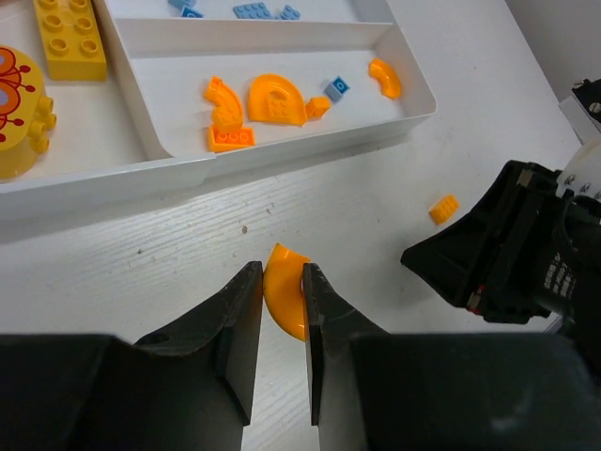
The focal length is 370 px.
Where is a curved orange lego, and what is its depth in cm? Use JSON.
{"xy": [283, 279], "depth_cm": 15.0}
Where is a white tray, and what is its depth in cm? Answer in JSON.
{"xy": [165, 56], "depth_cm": 26.5}
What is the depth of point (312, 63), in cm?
33.4
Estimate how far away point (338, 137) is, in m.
0.288
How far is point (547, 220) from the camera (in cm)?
20.9
